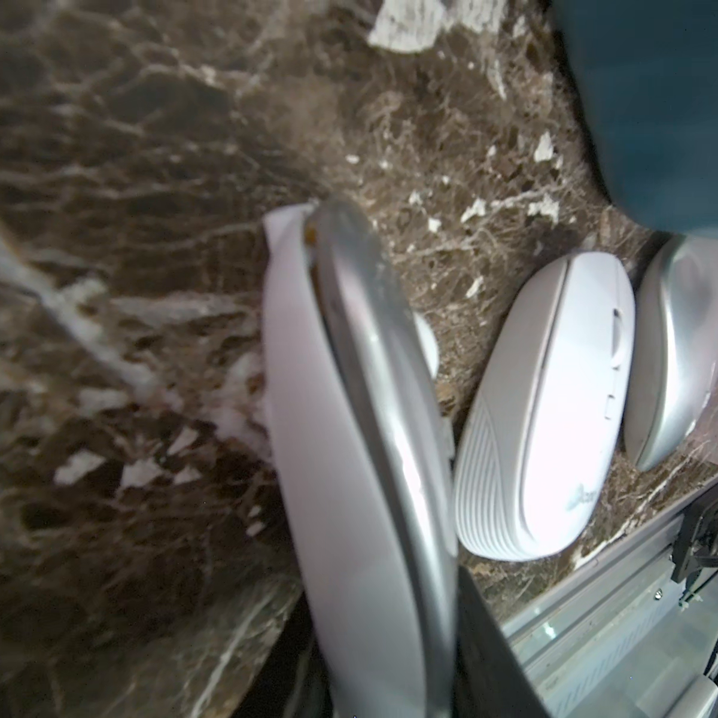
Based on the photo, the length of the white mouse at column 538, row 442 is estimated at 89 mm.
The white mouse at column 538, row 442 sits 110 mm from the camera.
